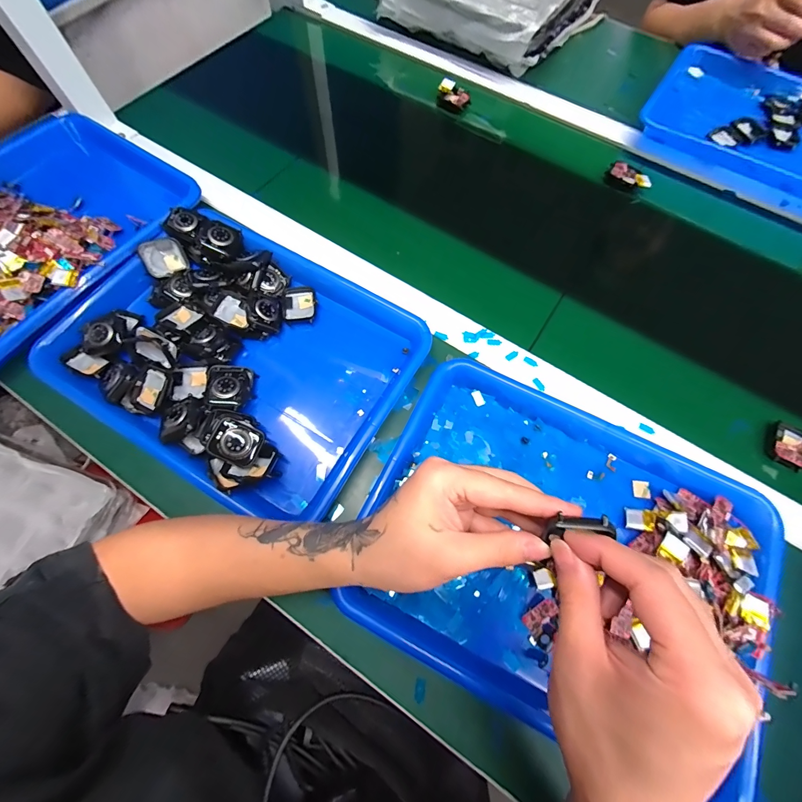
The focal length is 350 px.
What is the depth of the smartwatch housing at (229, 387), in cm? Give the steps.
Endpoints: (205, 388), (253, 388)
Physical size ≈ 4.7 cm
Apparent size = 253 − 205 = 48 px
Depth = focal length × physical size ÷ apparent size = 350 × 4.7 ÷ 48 = 34.3 cm
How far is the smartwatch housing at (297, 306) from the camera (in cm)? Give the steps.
Endpoints: (299, 287), (299, 321)
Physical size ≈ 3.8 cm
Apparent size = 321 − 287 = 34 px
Depth = focal length × physical size ÷ apparent size = 350 × 3.8 ÷ 34 = 39.1 cm
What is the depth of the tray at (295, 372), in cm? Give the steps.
Endpoints: (53, 326), (332, 504)
Physical size ≈ 34.1 cm
Apparent size = √((332 − 53)² + (504 − 326)²) = 331 px
Depth = focal length × physical size ÷ apparent size = 350 × 34.1 ÷ 331 = 36.1 cm
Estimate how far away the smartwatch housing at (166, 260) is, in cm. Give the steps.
Endpoints: (143, 265), (183, 249)
Physical size ≈ 4.8 cm
Apparent size = √((183 − 143)² + (265 − 249)²) = 43 px
Depth = focal length × physical size ÷ apparent size = 350 × 4.8 ÷ 43 = 39.1 cm
